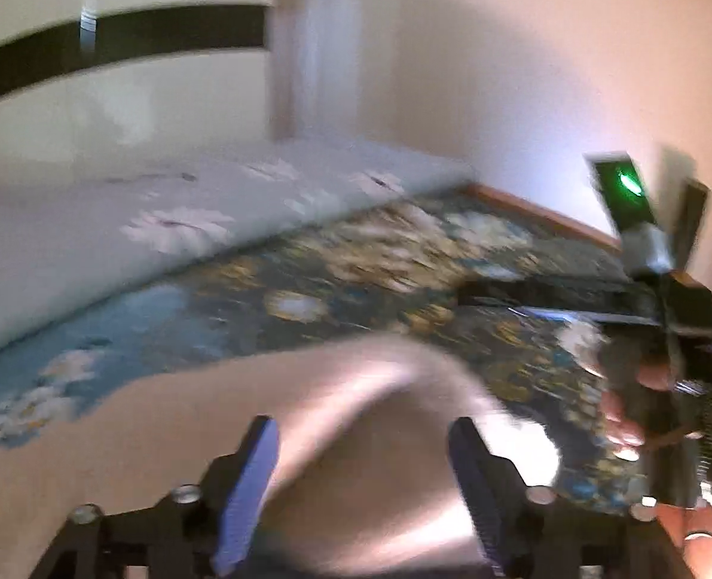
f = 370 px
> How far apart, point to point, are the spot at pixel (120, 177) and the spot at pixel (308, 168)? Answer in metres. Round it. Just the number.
0.76
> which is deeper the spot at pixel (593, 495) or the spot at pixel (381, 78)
spot at pixel (381, 78)
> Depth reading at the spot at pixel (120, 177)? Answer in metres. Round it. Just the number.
1.10
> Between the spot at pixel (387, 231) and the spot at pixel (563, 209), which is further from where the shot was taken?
spot at pixel (563, 209)
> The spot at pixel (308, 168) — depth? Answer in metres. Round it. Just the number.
0.92
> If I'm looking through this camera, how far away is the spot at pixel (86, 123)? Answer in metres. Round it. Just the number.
1.18
